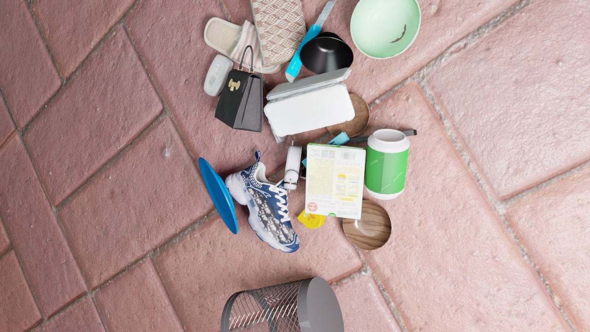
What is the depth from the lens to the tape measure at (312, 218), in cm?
106.7
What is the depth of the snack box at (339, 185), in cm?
96.7
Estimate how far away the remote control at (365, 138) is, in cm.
96.6
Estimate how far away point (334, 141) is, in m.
1.00
